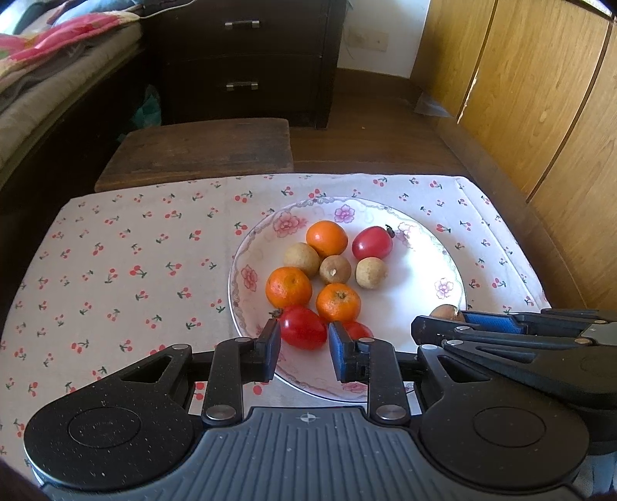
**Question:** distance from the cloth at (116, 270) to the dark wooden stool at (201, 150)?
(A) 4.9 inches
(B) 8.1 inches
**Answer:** B

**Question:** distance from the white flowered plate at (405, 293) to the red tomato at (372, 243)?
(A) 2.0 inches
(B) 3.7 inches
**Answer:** A

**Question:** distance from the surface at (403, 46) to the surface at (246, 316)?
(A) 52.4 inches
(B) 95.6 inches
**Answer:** A

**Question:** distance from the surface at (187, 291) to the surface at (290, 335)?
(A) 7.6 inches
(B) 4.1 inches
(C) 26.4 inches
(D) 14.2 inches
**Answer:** B

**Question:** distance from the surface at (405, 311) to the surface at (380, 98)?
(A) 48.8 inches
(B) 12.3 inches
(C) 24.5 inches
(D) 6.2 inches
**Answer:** A

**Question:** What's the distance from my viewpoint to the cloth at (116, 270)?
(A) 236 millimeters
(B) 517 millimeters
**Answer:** A

